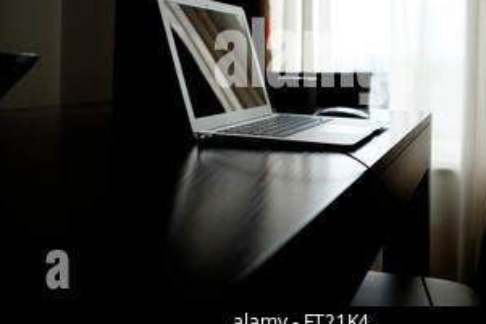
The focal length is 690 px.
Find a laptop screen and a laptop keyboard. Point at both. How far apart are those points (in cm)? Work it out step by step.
Laptop screen: at (215, 60), depth ≈ 105.3 cm
Laptop keyboard: at (278, 124), depth ≈ 102.8 cm
Offset across the image ≈ 13.7 cm
Depth offset = 105.3 - 102.8 = 2.5 cm
Total distance = √(offset across the image² + depth offset²) = √(13.7² + 2.5²) = 13.9 cm
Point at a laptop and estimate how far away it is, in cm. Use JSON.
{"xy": [236, 79], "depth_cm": 110.2}
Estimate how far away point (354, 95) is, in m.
1.34
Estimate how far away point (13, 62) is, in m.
0.78
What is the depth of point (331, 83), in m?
1.35
